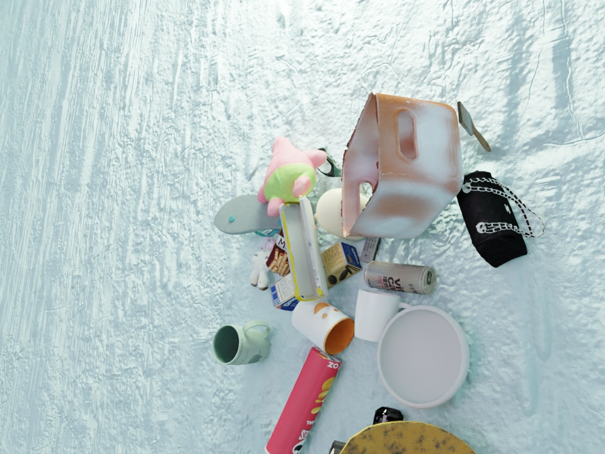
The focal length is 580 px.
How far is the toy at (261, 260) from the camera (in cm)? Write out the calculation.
Edges: (268, 237), (260, 290)
True size: about 12.1 cm
Size in pixels = sqrt((268 - 260)^2 + (290 - 237)^2) = 54 px
Depth = focal length * true size / size in pixels = 580 * 12.1 / 54 = 130.0 cm
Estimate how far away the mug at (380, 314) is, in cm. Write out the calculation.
Edges: (355, 305), (410, 305)
True size: about 10.4 cm
Size in pixels = 410 - 355 = 55 px
Depth = focal length * true size / size in pixels = 580 * 10.4 / 55 = 109.7 cm
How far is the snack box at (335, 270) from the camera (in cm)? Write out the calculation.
Edges: (272, 300), (356, 251)
True size: about 20.5 cm
Size in pixels = sqrt((356 - 272)^2 + (300 - 251)^2) = 97 px
Depth = focal length * true size / size in pixels = 580 * 20.5 / 97 = 122.6 cm
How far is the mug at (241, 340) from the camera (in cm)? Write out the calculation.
Edges: (212, 343), (270, 343)
True size: about 12.4 cm
Size in pixels = 270 - 212 = 58 px
Depth = focal length * true size / size in pixels = 580 * 12.4 / 58 = 124.0 cm
